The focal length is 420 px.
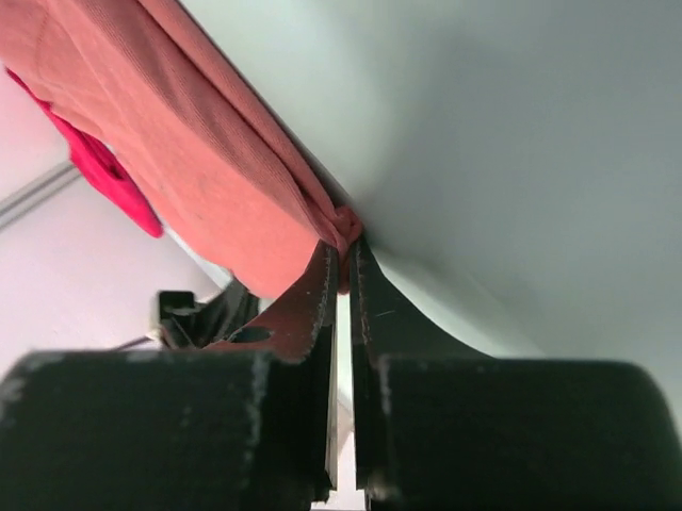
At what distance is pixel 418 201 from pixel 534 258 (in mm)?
33

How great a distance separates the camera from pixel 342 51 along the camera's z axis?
3.78 inches

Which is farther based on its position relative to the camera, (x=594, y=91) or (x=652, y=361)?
(x=652, y=361)

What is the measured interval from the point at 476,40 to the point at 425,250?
62mm

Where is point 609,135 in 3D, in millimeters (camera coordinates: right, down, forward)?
(45, -24, 68)

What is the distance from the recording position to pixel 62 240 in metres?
0.692

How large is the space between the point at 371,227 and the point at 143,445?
0.110m

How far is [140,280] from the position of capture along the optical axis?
78.2 cm

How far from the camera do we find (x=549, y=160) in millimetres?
78

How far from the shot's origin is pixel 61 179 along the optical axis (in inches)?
23.40

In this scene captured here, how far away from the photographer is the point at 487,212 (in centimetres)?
9.6

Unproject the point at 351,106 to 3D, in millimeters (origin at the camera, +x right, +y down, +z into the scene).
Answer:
(2, -43, 106)

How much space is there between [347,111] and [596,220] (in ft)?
0.212

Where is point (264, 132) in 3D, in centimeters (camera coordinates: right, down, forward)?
(-2.9, -5.2, 15.2)

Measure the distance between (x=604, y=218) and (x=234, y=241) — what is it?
7.56 inches

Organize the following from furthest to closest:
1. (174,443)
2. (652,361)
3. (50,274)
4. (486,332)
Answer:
(50,274)
(486,332)
(652,361)
(174,443)

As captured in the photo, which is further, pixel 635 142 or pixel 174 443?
pixel 635 142

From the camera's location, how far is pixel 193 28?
0.466 ft

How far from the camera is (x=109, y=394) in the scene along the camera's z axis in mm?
38

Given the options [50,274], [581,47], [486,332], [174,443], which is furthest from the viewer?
[50,274]

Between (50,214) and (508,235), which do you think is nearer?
(508,235)

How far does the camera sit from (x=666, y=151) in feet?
0.209

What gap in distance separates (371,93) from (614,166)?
55 mm
